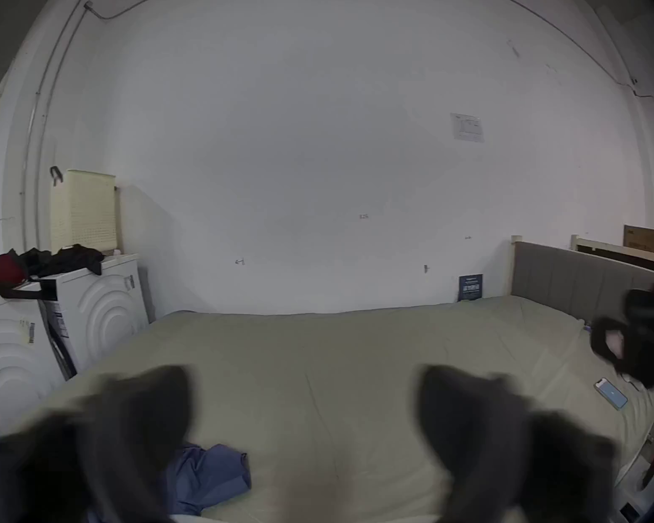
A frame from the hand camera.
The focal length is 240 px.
Input: am i right that the surface at [200, 110] is further from camera than the surface at [263, 448]
(Y/N)
Output: Y.
Input: Estimate the camera's range to the surface at [101, 211]. Give it in cm. Roughly is fine.
Output: 92 centimetres.
Input: Camera distance of the surface at [293, 272] in cm? Roughly is fine.
Output: 121 centimetres.
Input: What distance separates the surface at [214, 293] from the camera in cm? Roughly is fine.
Output: 122 centimetres.
Input: Report the depth value at the surface at [319, 294]. Give it in cm. Roughly is fine.
Output: 123 centimetres.
Input: Judging from the image, how far is the surface at [227, 55] from the surface at [293, 272] in cm? Roughly is fine.
Output: 135 centimetres.
Input: So how far away from us is the surface at [227, 55] in this picture in cm? Roughly is fine.
Output: 98 centimetres.
